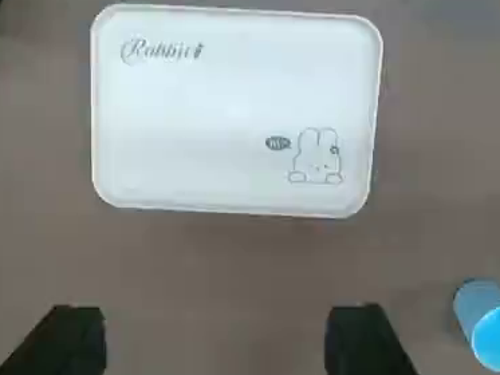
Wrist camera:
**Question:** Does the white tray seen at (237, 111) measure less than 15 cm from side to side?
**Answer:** No.

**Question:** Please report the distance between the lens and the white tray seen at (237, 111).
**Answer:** 56.6 cm.

